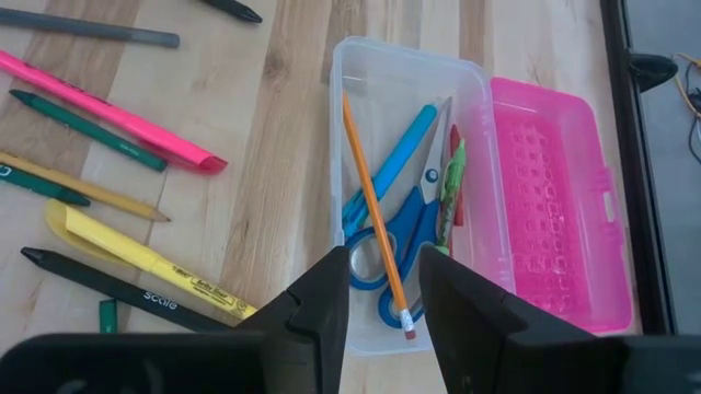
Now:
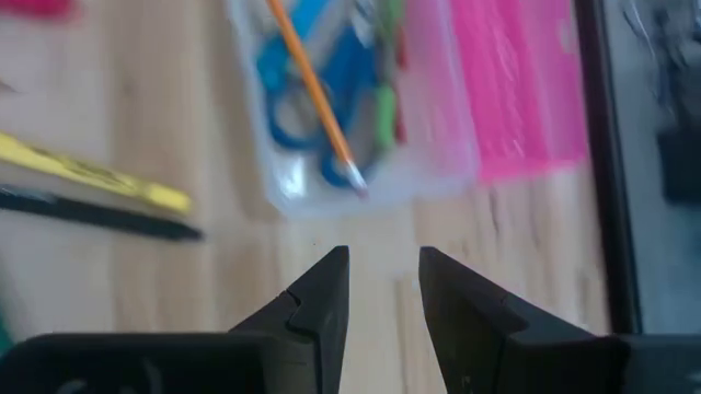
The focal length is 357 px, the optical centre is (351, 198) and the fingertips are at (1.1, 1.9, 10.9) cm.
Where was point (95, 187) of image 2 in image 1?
[206, 301]
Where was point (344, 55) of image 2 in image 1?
[409, 209]
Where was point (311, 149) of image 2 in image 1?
[373, 291]
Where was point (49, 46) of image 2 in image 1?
[196, 190]
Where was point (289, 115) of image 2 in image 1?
[360, 260]
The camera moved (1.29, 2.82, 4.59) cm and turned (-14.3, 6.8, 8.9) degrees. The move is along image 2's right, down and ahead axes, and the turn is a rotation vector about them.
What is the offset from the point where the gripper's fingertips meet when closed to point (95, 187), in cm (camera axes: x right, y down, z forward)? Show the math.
In image 1: (206, 301)
Lens distortion: small
Without the rotation = (206, 301) rotated by (14.3, -6.8, -8.9) degrees = (174, 237)
Disparity in x = 174 - 95 = 79 px
Pixels from centre = 174 - 351 = -177 px
Depth = (focal length * move right - pixels from centre * move ahead) / disparity = (357 * 1.29 - (-177) * 4.59) / 79 = (460.53 - (-812.43)) / 79 = 1272.96 / 79 = 16.1 cm
Right of the camera: about -11.7 cm
Down from the camera: about -0.5 cm
Offset = (right, down, depth) - fingertips = (-11.7, -0.5, 16.1) - (1.1, 1.9, 10.9) = (-12.8, -2.4, 5.2) cm
Is that point where the fingertips would close? no
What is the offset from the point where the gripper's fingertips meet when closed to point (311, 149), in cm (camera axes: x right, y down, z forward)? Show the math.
In image 1: (373, 291)
Lens distortion: small
Without the rotation = (373, 291) rotated by (14.3, -6.8, -8.9) degrees = (337, 199)
Disparity in y = 199 - 149 = 50 px
Pixels from centre = 199 - 198 = 1 px
Depth = (focal length * move down - pixels from centre * move ahead) / disparity = (357 * 2.82 - 1 * 4.59) / 50 = (1006.74 - 4.59) / 50 = 1002.15 / 50 = 20.0 cm
Right of the camera = (x - centre x) * depth / focal length = (311 - 351) * 20.0 / 357 = -2.2 cm
Down from the camera = (y - centre y) * depth / focal length = (149 - 198) * 20.0 / 357 = -2.7 cm
Offset = (right, down, depth) - fingertips = (-2.2, -2.7, 20.0) - (1.1, 1.9, 10.9) = (-3.3, -4.6, 9.1) cm
Is that point where the fingertips would close? no
